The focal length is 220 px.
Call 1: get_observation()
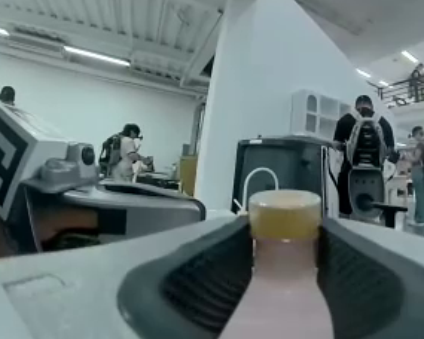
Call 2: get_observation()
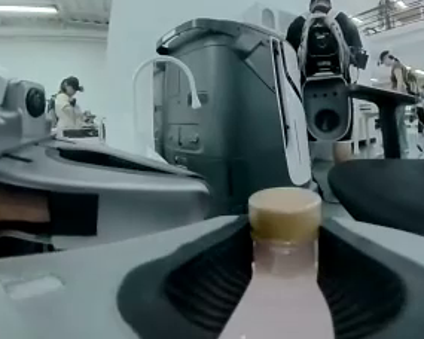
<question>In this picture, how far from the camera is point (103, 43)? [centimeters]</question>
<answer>~395 cm</answer>
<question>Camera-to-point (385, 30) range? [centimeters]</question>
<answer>~355 cm</answer>
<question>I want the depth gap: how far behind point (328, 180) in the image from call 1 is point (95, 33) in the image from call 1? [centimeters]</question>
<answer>~183 cm</answer>
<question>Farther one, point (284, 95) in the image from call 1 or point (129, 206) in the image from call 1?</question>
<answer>point (284, 95) in the image from call 1</answer>
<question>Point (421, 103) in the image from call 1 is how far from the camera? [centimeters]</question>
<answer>~384 cm</answer>
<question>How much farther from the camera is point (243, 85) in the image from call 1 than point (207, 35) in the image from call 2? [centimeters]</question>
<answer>89 cm</answer>
